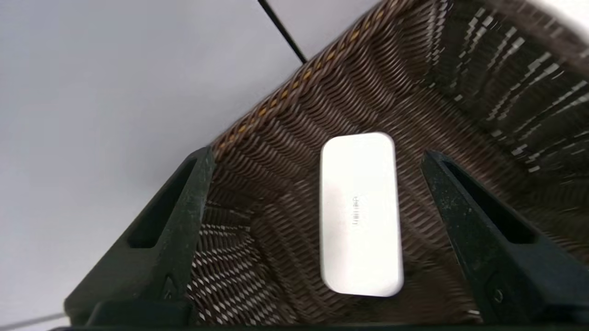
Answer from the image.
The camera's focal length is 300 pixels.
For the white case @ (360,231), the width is 6.3 centimetres.
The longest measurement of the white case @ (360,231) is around 13.1 centimetres.
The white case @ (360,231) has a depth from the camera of 23.6 centimetres.
